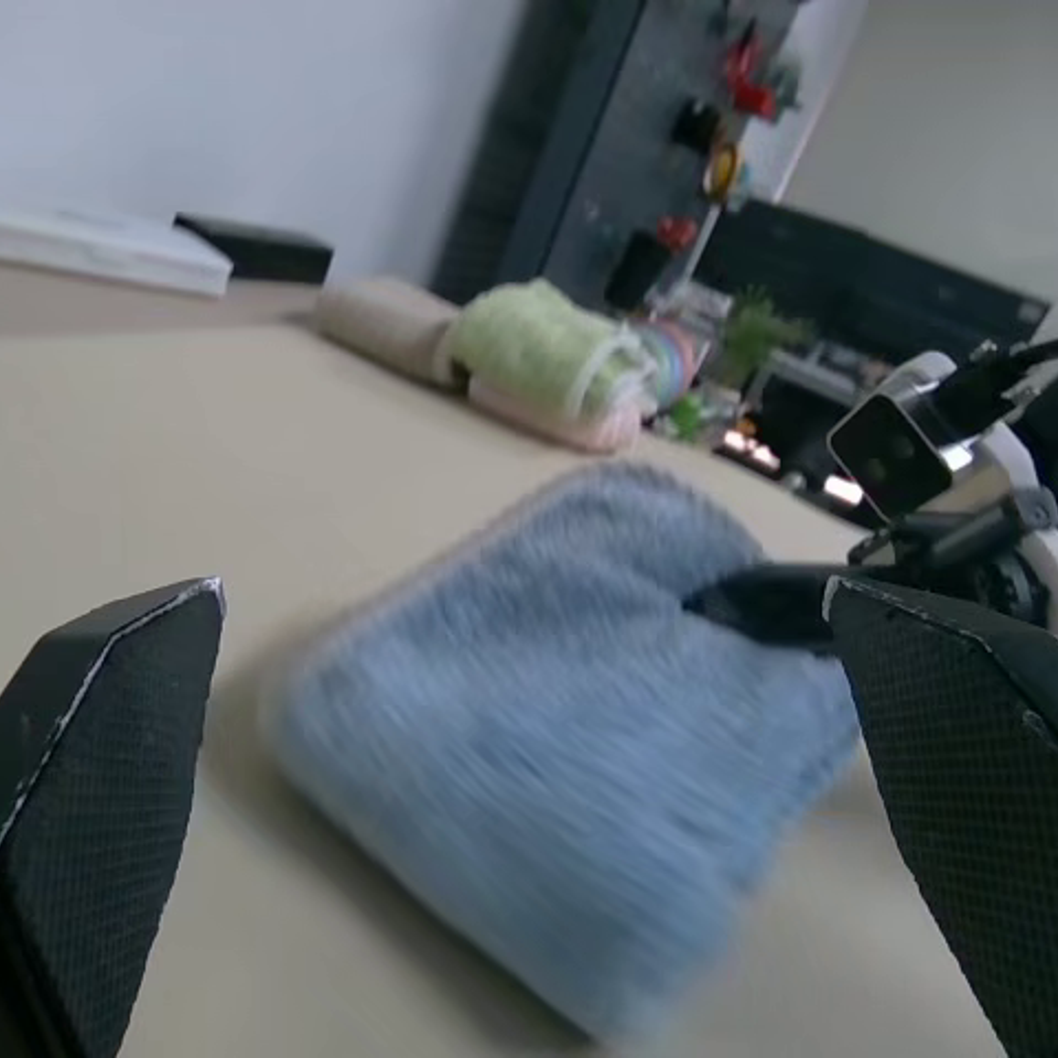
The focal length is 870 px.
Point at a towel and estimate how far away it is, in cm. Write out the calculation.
Pixel: (574, 761)
Edge pixels: (425, 574), (763, 877)
Size in the image = sqrt((763 - 425)**2 + (877 - 574)**2) = 454 px
Actual size ~ 11.3 cm
Distance = focal length * actual size / size in the image = 870 * 11.3 / 454 = 21.7 cm
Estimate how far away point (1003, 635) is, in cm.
7.5
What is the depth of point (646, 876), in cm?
18.1
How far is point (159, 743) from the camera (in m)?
0.081
